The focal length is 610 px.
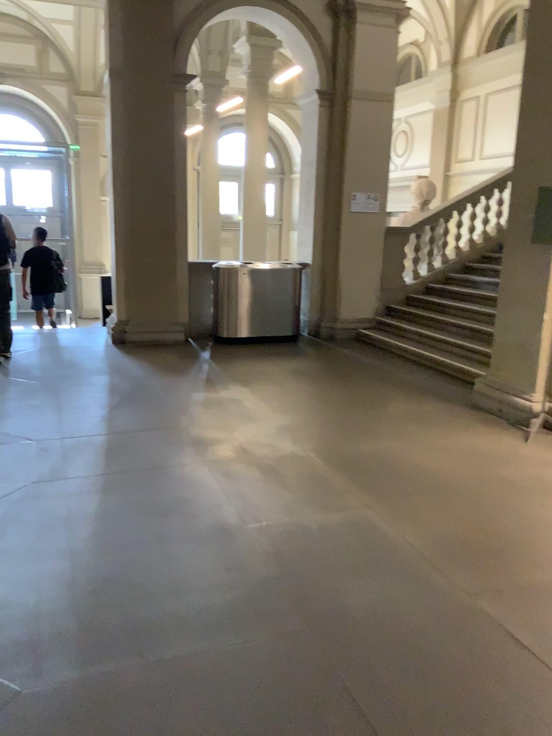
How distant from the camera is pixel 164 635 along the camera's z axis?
2.26 metres

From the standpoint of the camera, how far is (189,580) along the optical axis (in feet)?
8.55

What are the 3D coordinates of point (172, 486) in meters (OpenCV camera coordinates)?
(-0.59, 0.73, 3.54)

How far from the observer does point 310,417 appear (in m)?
4.86

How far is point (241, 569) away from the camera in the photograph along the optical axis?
2.71 meters

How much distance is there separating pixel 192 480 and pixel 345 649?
164 centimetres

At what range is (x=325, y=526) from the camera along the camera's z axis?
10.3ft

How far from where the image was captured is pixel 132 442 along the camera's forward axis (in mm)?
4203

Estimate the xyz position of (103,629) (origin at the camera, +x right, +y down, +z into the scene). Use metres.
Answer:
(-0.64, 1.01, 2.28)

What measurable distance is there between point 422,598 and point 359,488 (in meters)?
1.07

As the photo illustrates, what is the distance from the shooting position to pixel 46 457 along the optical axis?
3.89 metres

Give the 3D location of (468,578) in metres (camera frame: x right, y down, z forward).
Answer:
(0.86, 0.96, 2.69)

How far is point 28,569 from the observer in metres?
2.65

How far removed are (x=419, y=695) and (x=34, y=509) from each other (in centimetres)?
212

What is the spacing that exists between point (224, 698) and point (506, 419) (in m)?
3.58

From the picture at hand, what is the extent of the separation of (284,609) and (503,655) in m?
0.82

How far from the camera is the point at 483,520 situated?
10.6ft
